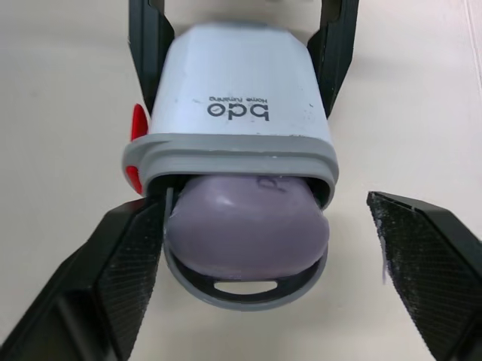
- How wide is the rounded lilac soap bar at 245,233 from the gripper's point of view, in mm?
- 31 mm
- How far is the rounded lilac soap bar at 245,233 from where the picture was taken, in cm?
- 8.4 cm
